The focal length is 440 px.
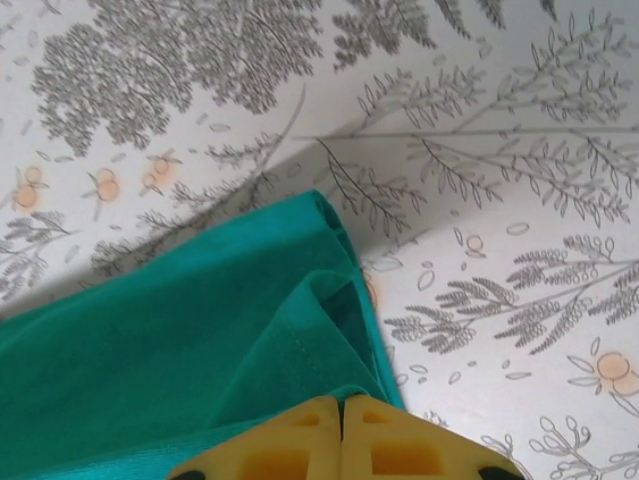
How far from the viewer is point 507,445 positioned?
168mm

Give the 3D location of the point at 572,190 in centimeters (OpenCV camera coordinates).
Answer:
(9.3, -1.8, 15.9)

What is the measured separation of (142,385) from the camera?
7.81 inches

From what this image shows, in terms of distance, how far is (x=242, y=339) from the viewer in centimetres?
19.0

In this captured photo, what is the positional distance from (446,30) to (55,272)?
0.21 m

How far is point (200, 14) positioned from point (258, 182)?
0.256ft

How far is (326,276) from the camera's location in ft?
0.56

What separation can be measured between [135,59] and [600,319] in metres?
0.22

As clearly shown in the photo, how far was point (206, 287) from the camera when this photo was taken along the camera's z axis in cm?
19.6

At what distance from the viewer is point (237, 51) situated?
19.1 cm

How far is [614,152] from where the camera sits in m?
0.15

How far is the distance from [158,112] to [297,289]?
0.11 m

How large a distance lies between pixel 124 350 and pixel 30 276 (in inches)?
2.64

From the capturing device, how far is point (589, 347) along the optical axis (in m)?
0.16

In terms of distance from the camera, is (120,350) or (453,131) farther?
(120,350)

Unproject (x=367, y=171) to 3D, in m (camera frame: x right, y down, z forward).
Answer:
(0.019, -0.027, 0.179)

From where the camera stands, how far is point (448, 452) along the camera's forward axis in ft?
0.22

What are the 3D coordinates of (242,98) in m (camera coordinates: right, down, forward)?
(-0.033, -0.061, 0.192)

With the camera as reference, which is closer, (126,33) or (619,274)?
(619,274)

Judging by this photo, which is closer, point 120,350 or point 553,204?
point 553,204
